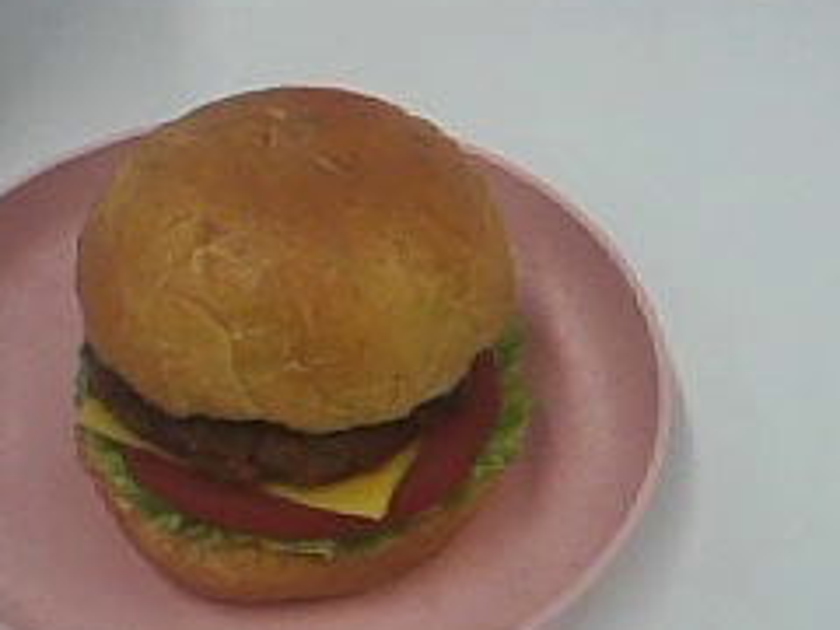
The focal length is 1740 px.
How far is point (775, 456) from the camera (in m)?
0.47
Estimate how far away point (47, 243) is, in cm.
49.3
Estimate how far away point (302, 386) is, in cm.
37.8
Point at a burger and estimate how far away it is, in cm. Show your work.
Location: (299, 369)
Edges: (302, 89), (302, 596)
Size in pixels = 596 - 89 = 507 px
True size ≈ 11.8 cm
Distance = focal length × true size / size in pixels = 1740 × 11.8 / 507 = 40.5 cm
